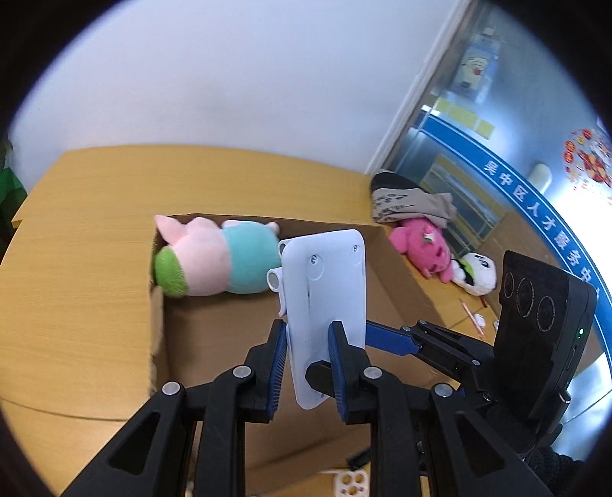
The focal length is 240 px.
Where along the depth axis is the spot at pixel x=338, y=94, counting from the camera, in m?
0.685 m
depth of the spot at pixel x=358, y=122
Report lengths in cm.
80.5 cm
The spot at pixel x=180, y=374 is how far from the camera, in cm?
23.0 cm
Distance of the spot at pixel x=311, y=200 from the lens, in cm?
63.6 cm
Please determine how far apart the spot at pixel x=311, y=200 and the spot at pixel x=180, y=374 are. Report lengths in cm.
53.6 cm
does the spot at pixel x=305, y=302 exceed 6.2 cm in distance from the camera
yes
